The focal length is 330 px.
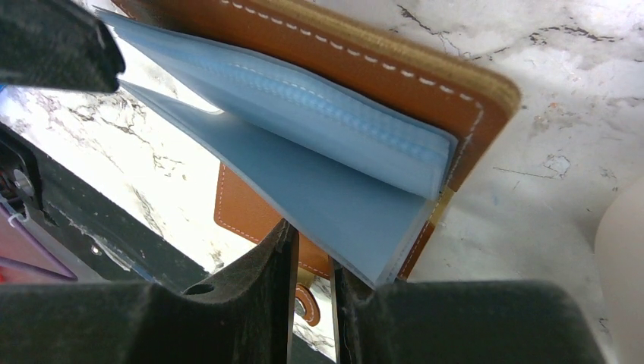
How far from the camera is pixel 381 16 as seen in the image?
10.8 cm

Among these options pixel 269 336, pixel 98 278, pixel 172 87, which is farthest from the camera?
pixel 98 278

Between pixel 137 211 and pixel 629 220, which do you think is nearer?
pixel 629 220

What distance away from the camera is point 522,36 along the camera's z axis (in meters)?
0.092

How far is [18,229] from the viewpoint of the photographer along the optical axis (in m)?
0.416

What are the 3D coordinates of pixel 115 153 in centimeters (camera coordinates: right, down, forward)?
(-14.6, -2.1, 22.9)

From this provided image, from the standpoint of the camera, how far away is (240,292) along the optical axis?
0.221ft

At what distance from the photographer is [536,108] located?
0.097 m

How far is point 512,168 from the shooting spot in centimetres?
10.7

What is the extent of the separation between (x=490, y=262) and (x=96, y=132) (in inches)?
10.11

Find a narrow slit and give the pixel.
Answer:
(304, 158)

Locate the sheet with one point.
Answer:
(334, 205)

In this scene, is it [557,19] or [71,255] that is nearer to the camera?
[557,19]

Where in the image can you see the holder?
(342, 38)

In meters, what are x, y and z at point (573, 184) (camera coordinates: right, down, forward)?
(0.077, 0.000, 0.100)

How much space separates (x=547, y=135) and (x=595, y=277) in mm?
52

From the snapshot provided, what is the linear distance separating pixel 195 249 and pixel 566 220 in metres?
0.211

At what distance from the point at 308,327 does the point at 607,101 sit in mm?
179

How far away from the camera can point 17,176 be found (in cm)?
33.0

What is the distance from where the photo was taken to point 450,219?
126mm
